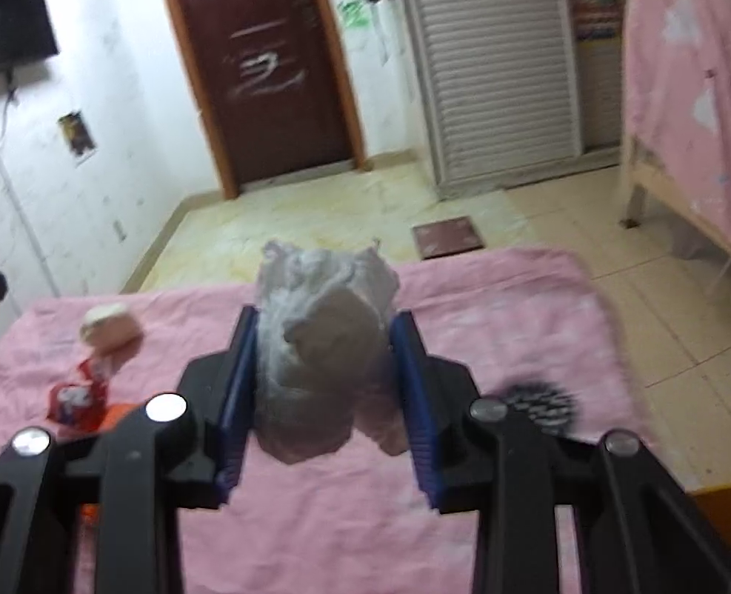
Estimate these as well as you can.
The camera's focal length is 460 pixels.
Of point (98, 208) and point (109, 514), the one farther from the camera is point (98, 208).
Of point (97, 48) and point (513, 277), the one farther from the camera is point (97, 48).
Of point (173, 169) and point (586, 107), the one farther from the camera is point (173, 169).
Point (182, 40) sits 2.1 meters from the camera.
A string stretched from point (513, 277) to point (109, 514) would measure 0.3 meters.
